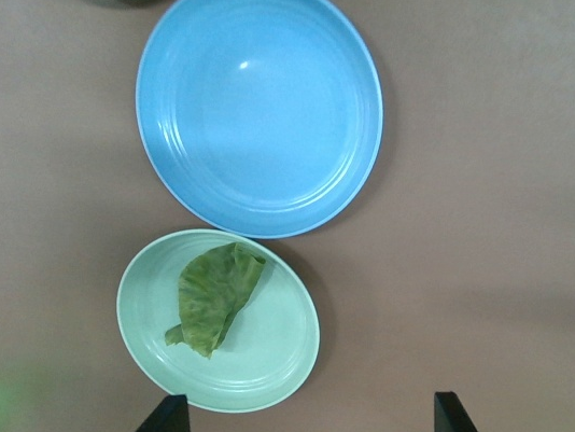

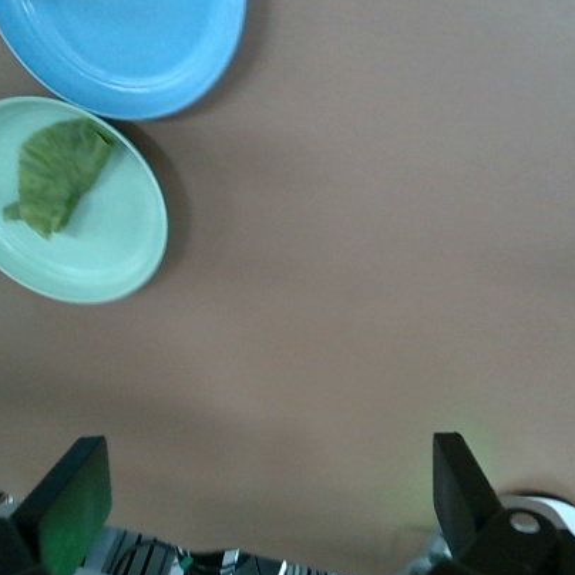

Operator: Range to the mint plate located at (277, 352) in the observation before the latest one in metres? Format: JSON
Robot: {"answer_m": 0.413}
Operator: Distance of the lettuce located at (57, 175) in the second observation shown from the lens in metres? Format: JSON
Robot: {"answer_m": 0.468}
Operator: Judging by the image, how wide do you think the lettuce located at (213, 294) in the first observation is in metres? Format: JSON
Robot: {"answer_m": 0.063}
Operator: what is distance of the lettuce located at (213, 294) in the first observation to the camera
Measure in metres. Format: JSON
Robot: {"answer_m": 0.385}
